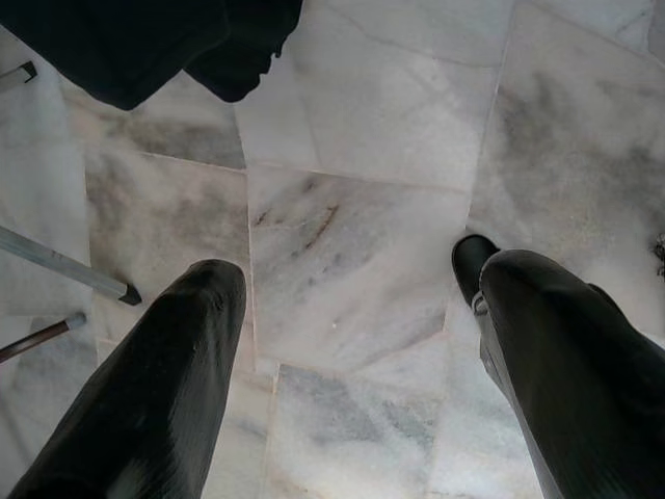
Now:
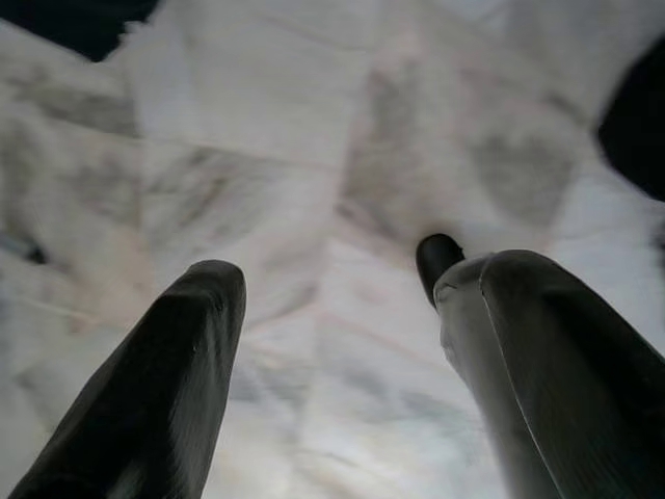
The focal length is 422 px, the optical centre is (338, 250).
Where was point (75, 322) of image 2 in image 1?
hidden
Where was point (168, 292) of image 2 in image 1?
on the gripper
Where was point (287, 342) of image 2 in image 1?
[413, 374]
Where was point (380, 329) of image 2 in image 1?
hidden
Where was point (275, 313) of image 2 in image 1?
[400, 343]
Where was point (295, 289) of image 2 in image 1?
[422, 317]
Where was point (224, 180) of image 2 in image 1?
[339, 207]
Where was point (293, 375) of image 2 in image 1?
[420, 410]
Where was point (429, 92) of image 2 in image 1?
[564, 106]
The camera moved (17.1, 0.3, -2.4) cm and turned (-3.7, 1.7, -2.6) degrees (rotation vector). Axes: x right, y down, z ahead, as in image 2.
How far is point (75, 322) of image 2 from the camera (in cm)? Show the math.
Same point in image 1: hidden, so can't triangulate
Depth by eye ≈ 83.2 cm
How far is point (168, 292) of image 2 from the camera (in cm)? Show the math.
Same point in image 1: it moves with the camera, so can't triangulate
Depth by eye ≈ 7.5 cm
